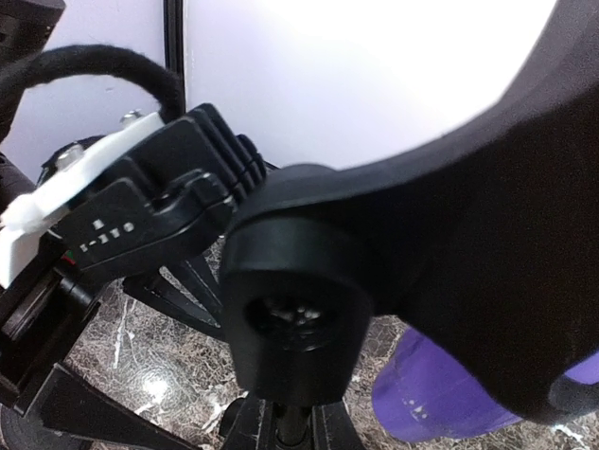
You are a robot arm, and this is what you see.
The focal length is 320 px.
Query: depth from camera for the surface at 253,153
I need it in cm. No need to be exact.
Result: 8 centimeters
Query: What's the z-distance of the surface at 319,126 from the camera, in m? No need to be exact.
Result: 0.49 meters
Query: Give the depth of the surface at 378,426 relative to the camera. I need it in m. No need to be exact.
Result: 0.26 meters
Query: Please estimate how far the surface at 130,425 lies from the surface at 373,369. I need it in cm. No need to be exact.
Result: 27 centimeters
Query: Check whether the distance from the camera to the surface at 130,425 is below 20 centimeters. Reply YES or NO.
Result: YES
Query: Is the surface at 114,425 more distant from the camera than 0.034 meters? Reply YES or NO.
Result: YES
